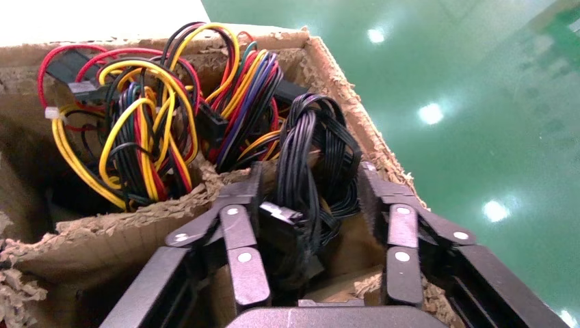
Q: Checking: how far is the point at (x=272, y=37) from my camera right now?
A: 182 millimeters.
